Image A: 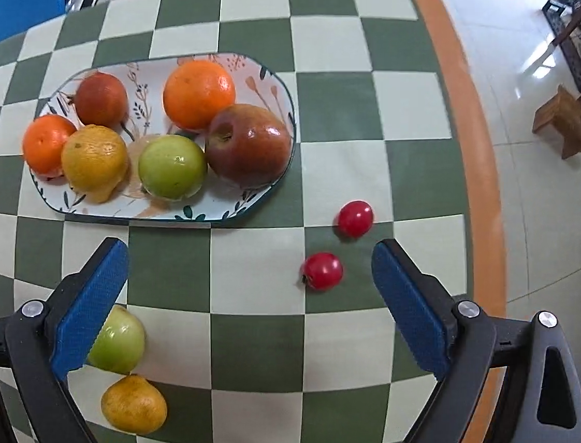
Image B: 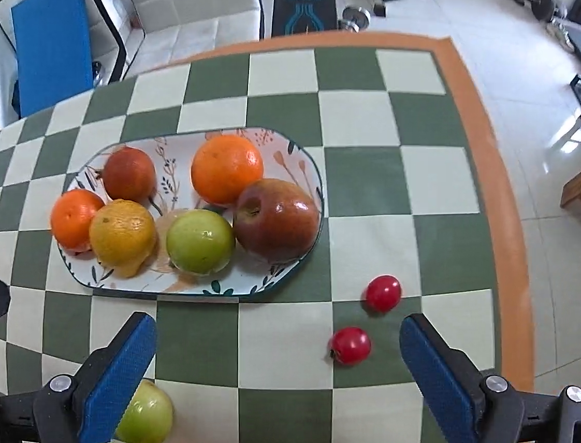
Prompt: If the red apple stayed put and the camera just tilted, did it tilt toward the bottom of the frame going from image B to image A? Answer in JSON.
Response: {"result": "yes"}

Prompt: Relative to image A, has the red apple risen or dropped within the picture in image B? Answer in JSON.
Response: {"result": "dropped"}

